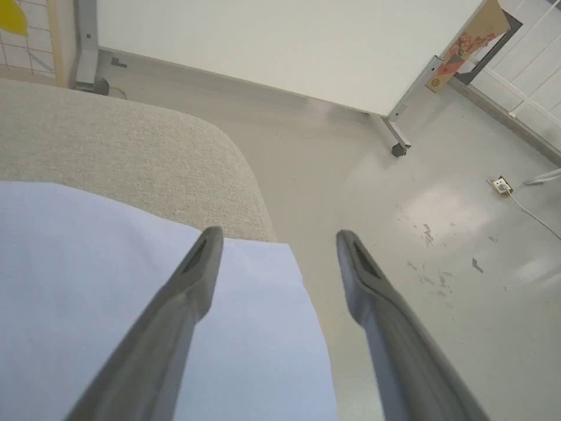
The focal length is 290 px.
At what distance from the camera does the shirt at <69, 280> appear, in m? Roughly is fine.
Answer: 0.14
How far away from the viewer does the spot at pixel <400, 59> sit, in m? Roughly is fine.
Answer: 1.08
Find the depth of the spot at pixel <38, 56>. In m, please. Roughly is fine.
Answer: 0.60
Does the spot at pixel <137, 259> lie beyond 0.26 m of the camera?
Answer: No.
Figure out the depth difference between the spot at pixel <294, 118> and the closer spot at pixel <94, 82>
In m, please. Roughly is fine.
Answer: 0.49
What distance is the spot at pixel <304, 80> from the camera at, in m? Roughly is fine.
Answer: 1.04
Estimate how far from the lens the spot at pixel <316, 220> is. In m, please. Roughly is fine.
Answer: 0.90
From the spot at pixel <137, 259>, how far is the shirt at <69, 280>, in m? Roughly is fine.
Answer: 0.03
